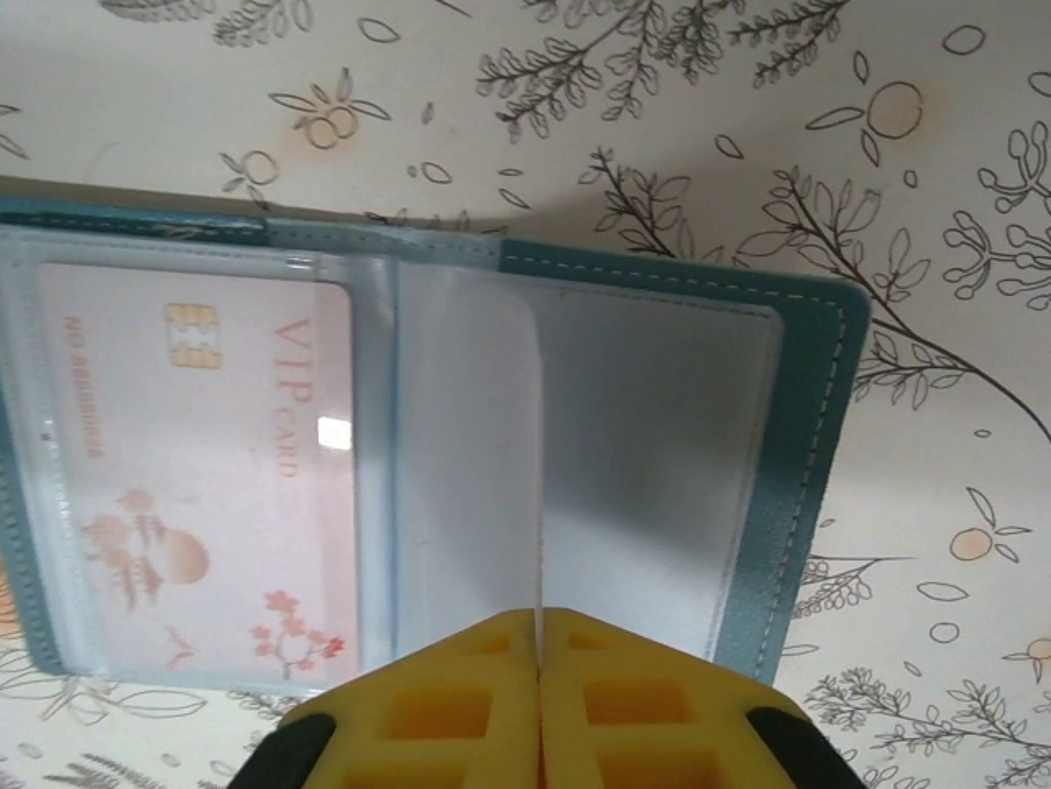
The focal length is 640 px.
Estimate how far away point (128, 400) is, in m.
0.119
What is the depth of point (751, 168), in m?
0.110
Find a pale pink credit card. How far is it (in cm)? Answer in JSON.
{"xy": [206, 436], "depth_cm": 12.1}
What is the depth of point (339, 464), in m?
0.124
